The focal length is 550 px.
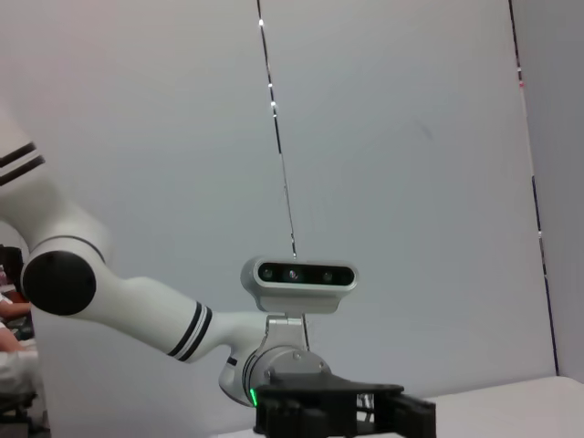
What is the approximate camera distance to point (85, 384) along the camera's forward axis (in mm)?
831

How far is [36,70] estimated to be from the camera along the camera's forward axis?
0.80 metres

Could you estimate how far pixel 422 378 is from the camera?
90.5 centimetres

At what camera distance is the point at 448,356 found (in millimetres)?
909

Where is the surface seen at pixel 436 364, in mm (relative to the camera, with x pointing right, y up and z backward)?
(226, -236, -907)

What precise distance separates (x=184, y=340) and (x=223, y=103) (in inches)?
17.37

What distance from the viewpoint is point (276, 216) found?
859 millimetres

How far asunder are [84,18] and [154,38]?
10.1 cm

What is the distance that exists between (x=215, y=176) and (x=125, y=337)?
0.28 metres

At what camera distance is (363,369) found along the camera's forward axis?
0.89 meters

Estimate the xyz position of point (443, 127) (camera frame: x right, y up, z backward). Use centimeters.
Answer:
(23.3, 14.8, -88.6)

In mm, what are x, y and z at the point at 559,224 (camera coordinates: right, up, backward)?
(404, -6, -862)

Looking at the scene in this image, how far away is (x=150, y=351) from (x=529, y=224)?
638mm

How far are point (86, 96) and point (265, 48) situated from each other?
0.27 metres

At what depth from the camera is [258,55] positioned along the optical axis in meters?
0.84

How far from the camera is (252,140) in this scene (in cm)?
84.6

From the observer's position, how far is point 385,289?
2.918 ft

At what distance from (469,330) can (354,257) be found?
229 millimetres
